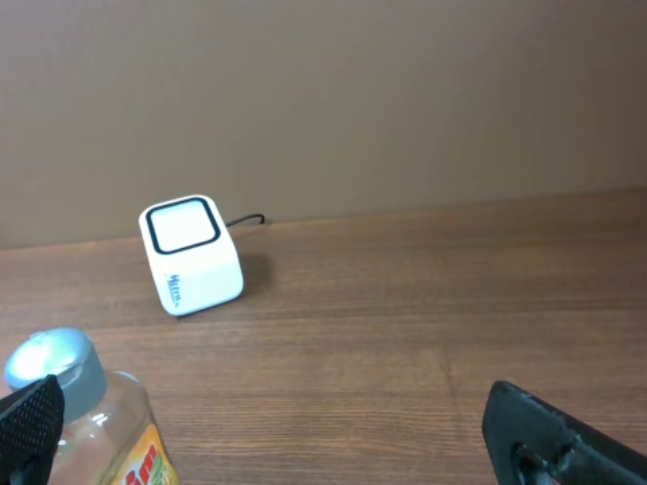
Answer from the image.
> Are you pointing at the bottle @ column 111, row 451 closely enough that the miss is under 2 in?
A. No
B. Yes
A
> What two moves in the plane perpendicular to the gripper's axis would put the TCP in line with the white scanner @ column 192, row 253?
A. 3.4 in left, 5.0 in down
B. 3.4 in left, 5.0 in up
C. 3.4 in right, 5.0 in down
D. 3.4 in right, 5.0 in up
A
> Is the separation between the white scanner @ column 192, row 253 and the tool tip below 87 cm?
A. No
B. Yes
B
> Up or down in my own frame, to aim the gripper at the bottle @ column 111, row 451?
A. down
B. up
A
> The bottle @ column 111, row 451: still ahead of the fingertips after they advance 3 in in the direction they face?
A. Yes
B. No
B
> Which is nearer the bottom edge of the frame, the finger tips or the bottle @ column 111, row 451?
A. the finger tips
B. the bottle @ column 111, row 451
B
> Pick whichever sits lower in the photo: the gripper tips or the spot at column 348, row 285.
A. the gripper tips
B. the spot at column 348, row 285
A
